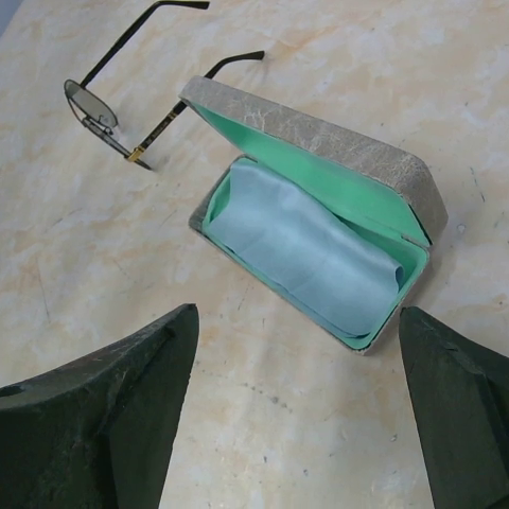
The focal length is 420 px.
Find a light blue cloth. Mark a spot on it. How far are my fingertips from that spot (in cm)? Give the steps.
Where the fingertips would meet: pixel (299, 314), depth ≈ 14.9 cm
Light blue cloth: pixel (334, 275), depth ≈ 24.5 cm
Forward = object depth - fingertip depth = 24.5 - 14.9 = 9.6 cm
Right of the fingertips ≈ 1.8 cm
Down from the fingertips ≈ -1.0 cm
Total distance = sqrt(forward^2 + right^2 + down^2) = sqrt(9.6^2 + 1.8^2 + (-1.0)^2) = 9.8 cm
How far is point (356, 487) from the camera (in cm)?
20.2
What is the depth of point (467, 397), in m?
0.089
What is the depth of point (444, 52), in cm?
27.5
